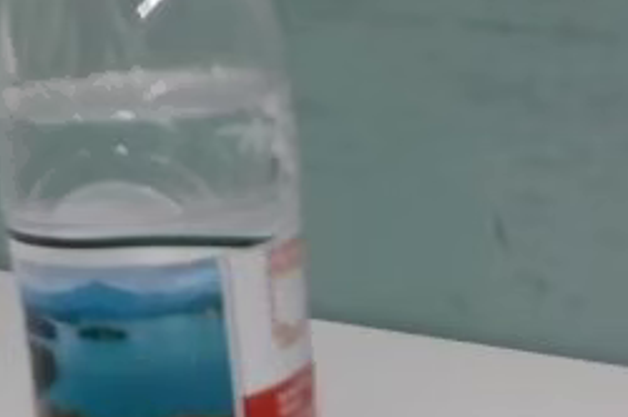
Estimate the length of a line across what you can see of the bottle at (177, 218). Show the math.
True size ≈ 6.0 cm
Opposite edges: (10, 233), (298, 208)
Size in the image = √((298 - 10)² + (233 - 208)²) = 289 px
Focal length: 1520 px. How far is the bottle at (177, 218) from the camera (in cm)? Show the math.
Distance = focal length × true size / size in the image = 1520 × 6.0 / 289 = 31.6 cm
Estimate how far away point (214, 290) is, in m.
0.30
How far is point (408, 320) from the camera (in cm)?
64.6
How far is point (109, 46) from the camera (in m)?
0.29
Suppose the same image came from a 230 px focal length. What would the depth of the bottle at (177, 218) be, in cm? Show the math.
Distance = focal length × true size / size in the image = 230 × 6.0 / 289 = 4.8 cm
